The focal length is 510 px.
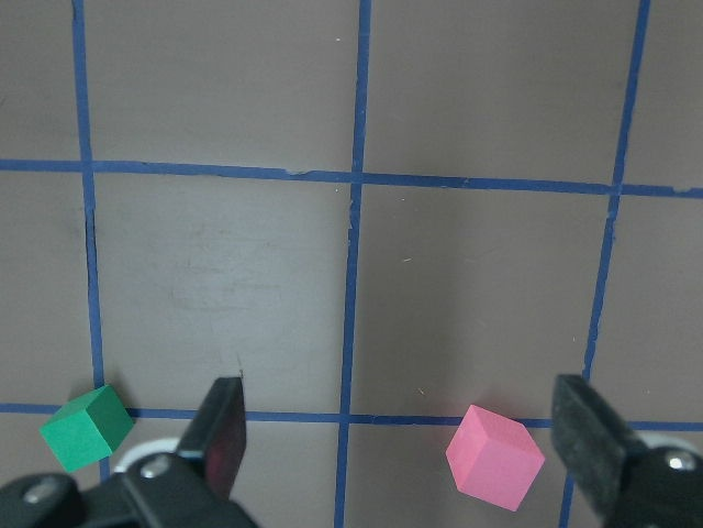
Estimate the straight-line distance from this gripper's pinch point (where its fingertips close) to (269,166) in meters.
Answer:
0.34

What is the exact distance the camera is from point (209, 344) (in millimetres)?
493

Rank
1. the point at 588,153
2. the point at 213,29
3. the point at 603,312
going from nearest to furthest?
the point at 213,29, the point at 588,153, the point at 603,312

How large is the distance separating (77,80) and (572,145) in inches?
17.24

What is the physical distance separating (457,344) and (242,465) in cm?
24.9

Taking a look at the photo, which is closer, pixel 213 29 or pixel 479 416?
pixel 213 29

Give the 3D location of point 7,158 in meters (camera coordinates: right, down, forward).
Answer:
(-0.311, -0.091, 0.451)

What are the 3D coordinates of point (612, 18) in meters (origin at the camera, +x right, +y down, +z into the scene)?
(0.217, -0.210, 0.442)

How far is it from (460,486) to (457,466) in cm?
2.3

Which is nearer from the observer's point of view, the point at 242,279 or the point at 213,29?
the point at 213,29

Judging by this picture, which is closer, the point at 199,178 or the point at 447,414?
the point at 199,178

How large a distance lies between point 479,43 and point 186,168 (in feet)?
0.92

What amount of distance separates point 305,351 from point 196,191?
0.18 meters

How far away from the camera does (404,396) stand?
0.51 metres

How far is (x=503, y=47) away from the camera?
44.4 cm

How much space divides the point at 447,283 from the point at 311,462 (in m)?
0.23

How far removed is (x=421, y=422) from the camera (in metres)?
0.52

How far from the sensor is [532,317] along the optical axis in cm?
49.6

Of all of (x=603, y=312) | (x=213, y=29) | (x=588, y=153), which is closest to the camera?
(x=213, y=29)

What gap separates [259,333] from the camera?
492mm

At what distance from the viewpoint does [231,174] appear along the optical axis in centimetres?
46.0

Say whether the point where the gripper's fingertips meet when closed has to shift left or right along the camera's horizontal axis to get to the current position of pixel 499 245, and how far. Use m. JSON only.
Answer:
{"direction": "right", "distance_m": 0.118}

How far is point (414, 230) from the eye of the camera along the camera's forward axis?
476mm

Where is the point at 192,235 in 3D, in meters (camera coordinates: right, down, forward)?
(-0.153, -0.024, 0.470)

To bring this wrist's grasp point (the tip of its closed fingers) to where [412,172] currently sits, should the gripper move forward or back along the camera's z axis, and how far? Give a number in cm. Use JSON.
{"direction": "forward", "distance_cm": 30.5}

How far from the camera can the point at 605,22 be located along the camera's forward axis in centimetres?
44.2

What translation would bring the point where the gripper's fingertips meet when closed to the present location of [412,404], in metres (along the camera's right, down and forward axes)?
(0.040, 0.103, 0.353)
